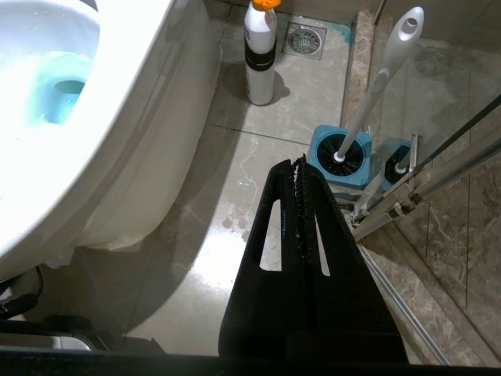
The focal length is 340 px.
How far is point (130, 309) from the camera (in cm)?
61.6
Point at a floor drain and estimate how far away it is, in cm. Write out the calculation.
Pixel: (304, 38)
Endpoints: (285, 37), (323, 44)
Apparent size = √((323 − 285)² + (44 − 37)²) = 39 px
Real size ≈ 9.4 cm
Distance = focal length × real size ÷ apparent size = 340 × 9.4 ÷ 39 = 81.9 cm
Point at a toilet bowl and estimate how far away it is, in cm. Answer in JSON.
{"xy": [70, 81], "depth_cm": 53.0}
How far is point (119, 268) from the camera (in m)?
0.640
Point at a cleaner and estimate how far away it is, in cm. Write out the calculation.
Pixel: (255, 59)
Endpoints: (245, 50), (275, 53)
Apparent size = √((275 − 245)² + (53 − 50)²) = 30 px
Real size ≈ 5.5 cm
Distance = focal length × real size ÷ apparent size = 340 × 5.5 ÷ 30 = 62.3 cm
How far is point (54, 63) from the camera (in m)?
0.509
